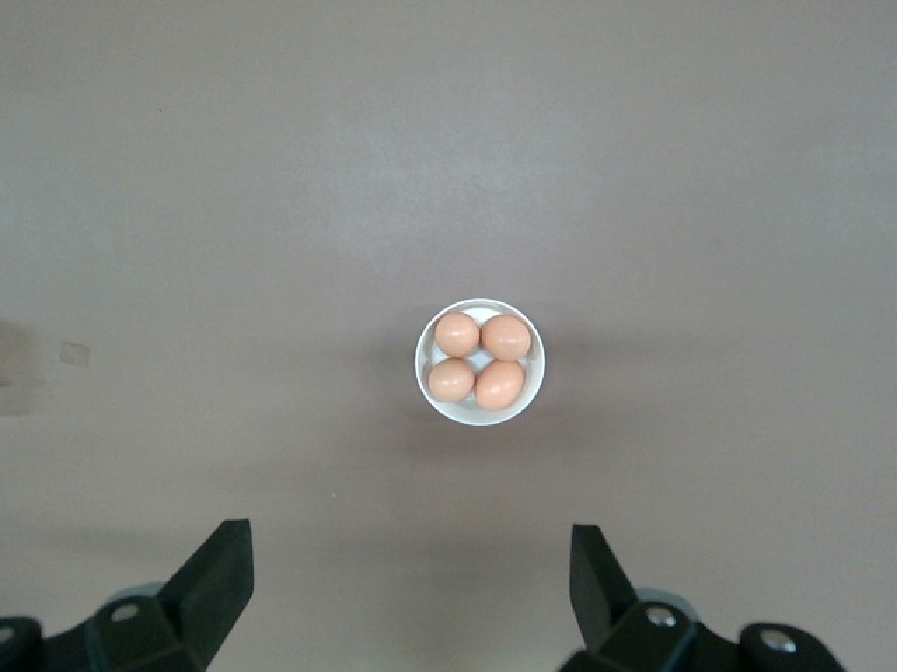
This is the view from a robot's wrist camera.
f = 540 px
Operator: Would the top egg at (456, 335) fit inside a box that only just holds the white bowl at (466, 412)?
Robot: yes
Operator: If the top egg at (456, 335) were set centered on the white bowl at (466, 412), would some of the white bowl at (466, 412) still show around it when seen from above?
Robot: yes
